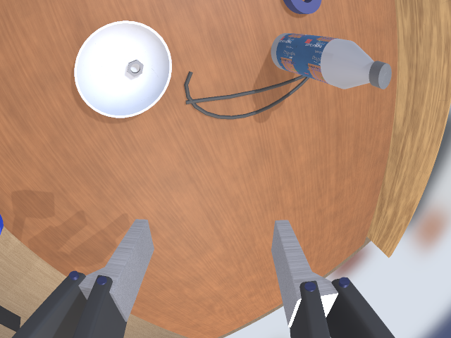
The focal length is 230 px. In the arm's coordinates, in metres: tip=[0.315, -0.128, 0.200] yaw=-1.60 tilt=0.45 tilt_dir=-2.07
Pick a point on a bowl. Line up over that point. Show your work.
Bowl: pixel (111, 66)
Going straight down, the gripper lands at: (154, 113)
Offset right in the image ≈ -0.049 m
Offset up in the image ≈ 0.078 m
Image right, in the arm's axes = (cos(yaw), sin(yaw)) = (cos(-1.60), sin(-1.60)) = (-0.029, -1.000)
Image up, in the arm's axes = (-sin(yaw), cos(yaw)) = (1.000, -0.029)
Move = offset right * image right + offset up * image up = -0.049 * (-0.029, -1.000) + 0.078 * (1.000, -0.029) = (0.079, 0.047) m
Goal = tip + move = (0.315, -0.128) + (0.079, 0.047) = (0.394, -0.081) m
Length of the move = sqrt(0.079^2 + 0.047^2) = 0.092 m
Lined up before moving (within 0.02 m)? 0.092 >= 0.02, so no
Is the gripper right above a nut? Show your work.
Nut: pixel (137, 72)
Going straight down, the gripper lands at: (154, 113)
Offset right in the image ≈ -0.018 m
Offset up in the image ≈ 0.064 m
Image right, in the arm's axes = (cos(yaw), sin(yaw)) = (cos(-1.60), sin(-1.60)) = (-0.029, -1.000)
Image up, in the arm's axes = (-sin(yaw), cos(yaw)) = (1.000, -0.029)
Move = offset right * image right + offset up * image up = -0.018 * (-0.029, -1.000) + 0.064 * (1.000, -0.029) = (0.065, 0.016) m
Goal = tip + move = (0.315, -0.128) + (0.065, 0.016) = (0.380, -0.112) m
Length of the move = sqrt(0.065^2 + 0.016^2) = 0.067 m
Lined up (within 0.02 m)? 0.067 >= 0.02, so no
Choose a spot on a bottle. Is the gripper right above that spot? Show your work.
Bottle: pixel (329, 60)
Going straight down, the gripper lands at: (154, 113)
Offset right in the image ≈ 0.188 m
Offset up in the image ≈ 0.083 m
Image right, in the arm's axes = (cos(yaw), sin(yaw)) = (cos(-1.60), sin(-1.60)) = (-0.029, -1.000)
Image up, in the arm's axes = (-sin(yaw), cos(yaw)) = (1.000, -0.029)
Move = offset right * image right + offset up * image up = 0.188 * (-0.029, -1.000) + 0.083 * (1.000, -0.029) = (0.078, -0.190) m
Goal = tip + move = (0.315, -0.128) + (0.078, -0.190) = (0.393, -0.318) m
Length of the move = sqrt(0.078^2 + (-0.190)^2) = 0.205 m
Lined up (within 0.02 m)? 0.205 >= 0.02, so no
